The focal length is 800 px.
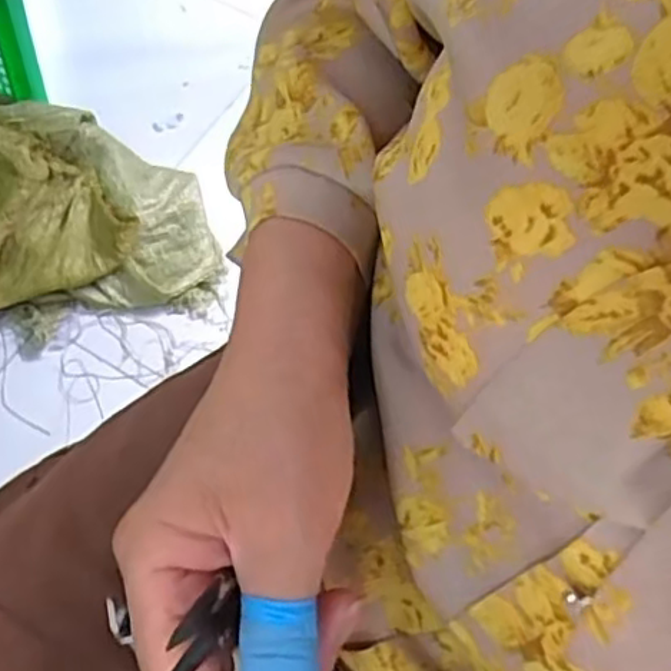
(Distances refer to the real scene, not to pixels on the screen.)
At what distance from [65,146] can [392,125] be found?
2.537 ft

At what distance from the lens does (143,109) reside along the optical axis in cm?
111.4

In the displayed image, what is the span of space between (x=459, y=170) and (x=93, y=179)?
32.55 inches

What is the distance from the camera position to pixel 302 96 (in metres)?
0.319

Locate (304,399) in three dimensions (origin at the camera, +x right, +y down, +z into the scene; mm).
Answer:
(-10, 19, 246)

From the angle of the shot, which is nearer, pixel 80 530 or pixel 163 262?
pixel 80 530

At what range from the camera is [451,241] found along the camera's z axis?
23.2 centimetres

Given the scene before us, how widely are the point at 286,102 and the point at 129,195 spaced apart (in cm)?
67.4

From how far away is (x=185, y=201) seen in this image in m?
0.993

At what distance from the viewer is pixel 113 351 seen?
0.941m

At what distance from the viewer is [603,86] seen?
203mm

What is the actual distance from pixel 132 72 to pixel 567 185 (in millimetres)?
1039

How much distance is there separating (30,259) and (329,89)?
27.17 inches

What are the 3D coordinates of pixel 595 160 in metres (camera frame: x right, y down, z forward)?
(0.065, -0.044, 0.206)

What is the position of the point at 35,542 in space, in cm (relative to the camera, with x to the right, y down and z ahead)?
(-11.3, 7.7, 30.0)

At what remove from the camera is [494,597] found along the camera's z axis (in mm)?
261

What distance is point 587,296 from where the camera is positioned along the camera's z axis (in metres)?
0.209

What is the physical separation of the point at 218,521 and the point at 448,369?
0.080 metres

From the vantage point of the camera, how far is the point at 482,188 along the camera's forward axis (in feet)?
0.726
